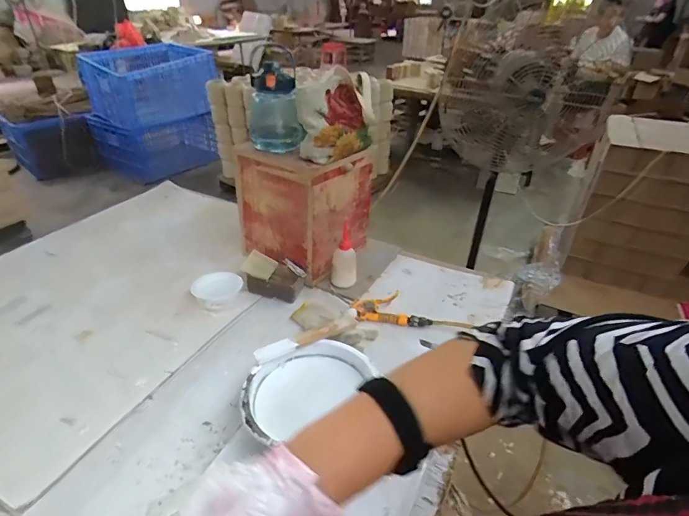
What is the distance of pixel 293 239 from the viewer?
1008mm

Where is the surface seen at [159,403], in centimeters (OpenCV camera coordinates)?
(-32.9, 25.9, 72.7)

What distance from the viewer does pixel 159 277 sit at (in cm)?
102.1

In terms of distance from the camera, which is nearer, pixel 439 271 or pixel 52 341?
pixel 52 341

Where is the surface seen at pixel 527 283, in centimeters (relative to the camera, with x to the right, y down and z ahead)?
(87.0, 12.0, 194.4)

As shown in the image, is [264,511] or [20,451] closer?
[264,511]

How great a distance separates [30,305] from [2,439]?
16.87 inches

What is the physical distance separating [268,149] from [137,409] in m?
0.590

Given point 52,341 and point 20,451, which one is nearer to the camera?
point 20,451

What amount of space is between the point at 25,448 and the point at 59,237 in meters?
0.716

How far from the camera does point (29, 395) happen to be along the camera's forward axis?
0.728 metres

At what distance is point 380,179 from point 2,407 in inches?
98.38

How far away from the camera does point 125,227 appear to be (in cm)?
130.9

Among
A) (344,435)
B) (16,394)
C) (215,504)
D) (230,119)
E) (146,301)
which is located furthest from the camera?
(230,119)

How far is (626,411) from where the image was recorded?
0.238 m

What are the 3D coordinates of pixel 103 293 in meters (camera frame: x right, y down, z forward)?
(-0.577, 0.085, 0.977)

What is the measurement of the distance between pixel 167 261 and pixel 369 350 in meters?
0.655

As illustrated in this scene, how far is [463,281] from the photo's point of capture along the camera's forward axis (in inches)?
42.23

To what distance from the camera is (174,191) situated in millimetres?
1438

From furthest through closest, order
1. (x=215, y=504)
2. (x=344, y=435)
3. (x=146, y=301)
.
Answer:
1. (x=146, y=301)
2. (x=344, y=435)
3. (x=215, y=504)

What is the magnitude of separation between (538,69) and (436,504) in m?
1.124

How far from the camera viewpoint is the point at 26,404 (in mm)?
713

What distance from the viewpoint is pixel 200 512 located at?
9.96 inches
